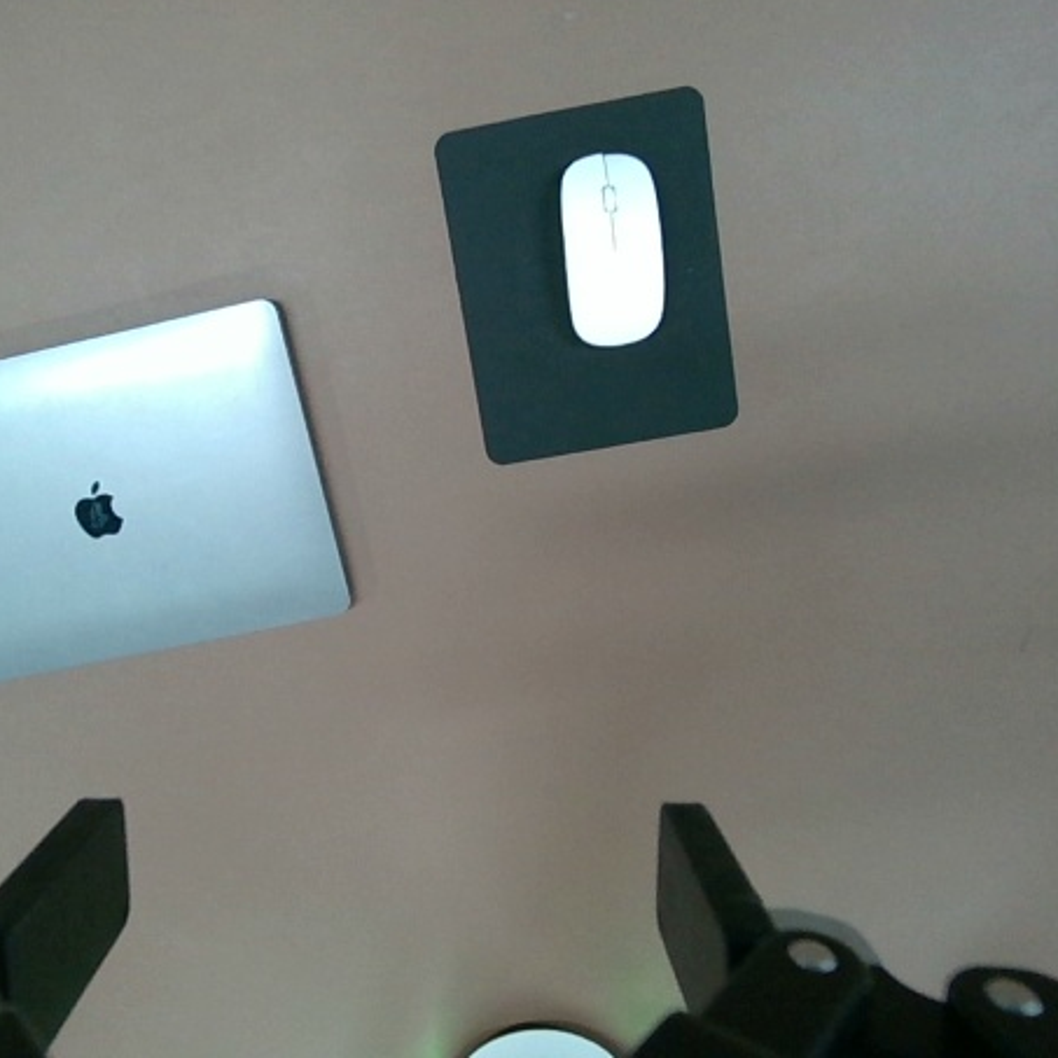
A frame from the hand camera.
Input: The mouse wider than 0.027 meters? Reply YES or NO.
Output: YES
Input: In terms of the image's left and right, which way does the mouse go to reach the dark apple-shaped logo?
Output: Left
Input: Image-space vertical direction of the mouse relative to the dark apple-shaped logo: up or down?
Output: Up
